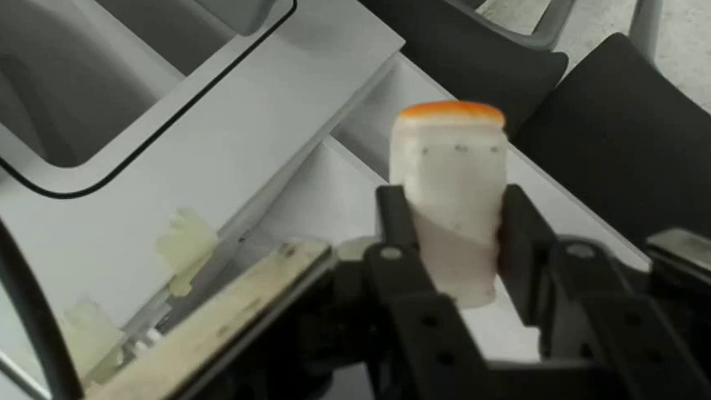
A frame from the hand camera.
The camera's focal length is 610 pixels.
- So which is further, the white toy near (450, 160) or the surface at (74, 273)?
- the surface at (74, 273)
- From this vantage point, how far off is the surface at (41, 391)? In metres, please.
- 0.178 metres
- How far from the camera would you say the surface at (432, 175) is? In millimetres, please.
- 159 millimetres
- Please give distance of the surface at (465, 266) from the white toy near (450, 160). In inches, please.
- 1.1 inches
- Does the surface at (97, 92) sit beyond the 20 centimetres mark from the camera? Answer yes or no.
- yes
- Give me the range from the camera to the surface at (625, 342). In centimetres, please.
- 9.3 centimetres
